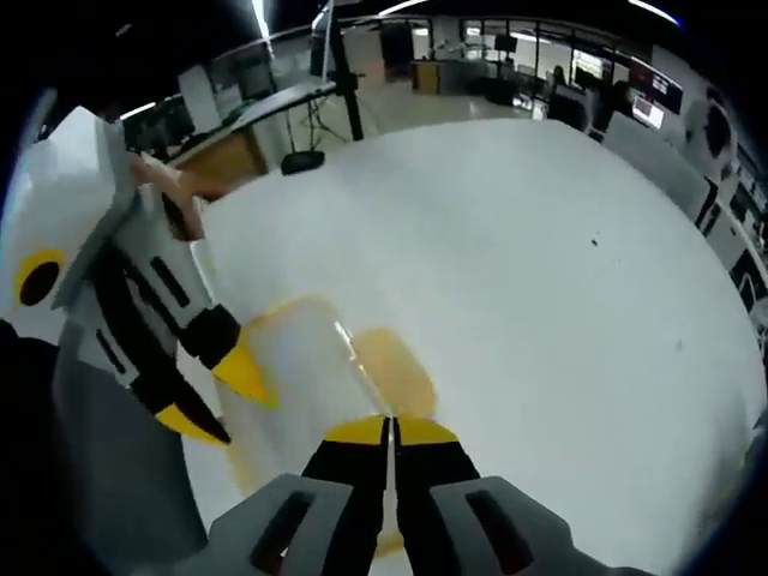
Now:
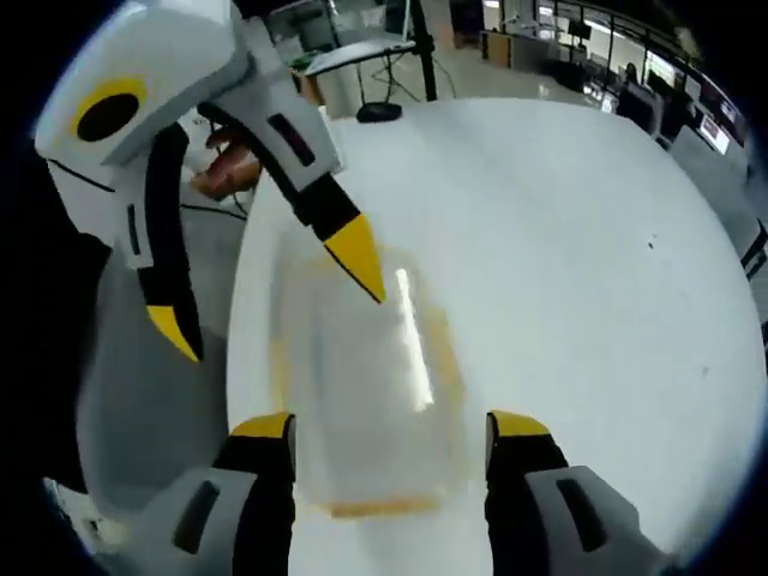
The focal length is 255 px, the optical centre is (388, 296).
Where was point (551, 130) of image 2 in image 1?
[477, 147]
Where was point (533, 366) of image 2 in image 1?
[488, 398]
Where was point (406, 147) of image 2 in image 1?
[330, 193]
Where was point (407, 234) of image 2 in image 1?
[336, 286]
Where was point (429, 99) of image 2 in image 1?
[355, 138]
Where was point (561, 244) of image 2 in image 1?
[498, 263]
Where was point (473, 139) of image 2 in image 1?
[397, 173]
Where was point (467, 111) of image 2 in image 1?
[390, 145]
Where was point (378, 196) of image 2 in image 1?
[305, 250]
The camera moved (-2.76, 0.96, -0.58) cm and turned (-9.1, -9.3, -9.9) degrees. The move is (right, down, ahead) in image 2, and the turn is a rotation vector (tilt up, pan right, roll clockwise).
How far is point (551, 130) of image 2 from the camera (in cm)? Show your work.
Match in image 1: (477, 147)
Lens distortion: too large to triangulate
Depth by eye: about 36.1 cm
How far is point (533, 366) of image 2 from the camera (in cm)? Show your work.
Match in image 1: (488, 398)
Lens distortion: too large to triangulate
Depth by eye: about 19.5 cm
